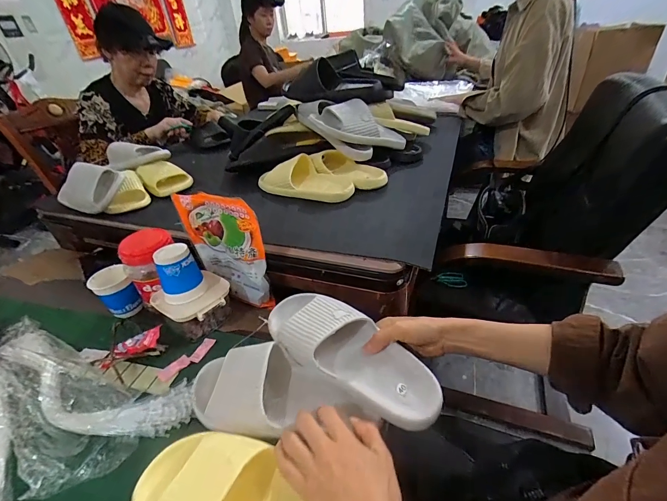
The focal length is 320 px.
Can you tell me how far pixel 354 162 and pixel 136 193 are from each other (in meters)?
0.526

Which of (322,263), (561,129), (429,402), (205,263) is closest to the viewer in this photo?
(429,402)

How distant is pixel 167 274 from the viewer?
505mm

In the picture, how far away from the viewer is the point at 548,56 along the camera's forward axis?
1.025m

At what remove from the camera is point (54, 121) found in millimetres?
1400

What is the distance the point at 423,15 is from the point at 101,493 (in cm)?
187.8

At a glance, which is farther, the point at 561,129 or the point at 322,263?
the point at 561,129

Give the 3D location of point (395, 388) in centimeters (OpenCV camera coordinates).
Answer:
(7.6, 16.9, 39.3)

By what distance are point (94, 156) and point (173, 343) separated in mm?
994

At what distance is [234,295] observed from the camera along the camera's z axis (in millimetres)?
615

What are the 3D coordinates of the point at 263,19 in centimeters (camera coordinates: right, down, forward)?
(-41.7, -137.7, 190.8)

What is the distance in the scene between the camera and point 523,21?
1009 millimetres

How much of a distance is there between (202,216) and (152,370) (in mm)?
252

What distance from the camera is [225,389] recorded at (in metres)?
0.416

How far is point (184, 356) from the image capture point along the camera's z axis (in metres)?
0.504

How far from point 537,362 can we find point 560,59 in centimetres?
119.6

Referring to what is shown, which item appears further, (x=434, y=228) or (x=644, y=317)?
(x=644, y=317)

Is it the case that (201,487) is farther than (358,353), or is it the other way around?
(358,353)

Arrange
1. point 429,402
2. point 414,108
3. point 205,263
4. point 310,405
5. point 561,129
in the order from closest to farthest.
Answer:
point 429,402, point 310,405, point 205,263, point 414,108, point 561,129

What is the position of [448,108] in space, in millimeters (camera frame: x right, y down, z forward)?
(422, -524, 1176)

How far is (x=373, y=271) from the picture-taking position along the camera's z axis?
0.517m

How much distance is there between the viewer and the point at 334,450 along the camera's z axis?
32.0cm

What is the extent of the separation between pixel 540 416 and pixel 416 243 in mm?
868
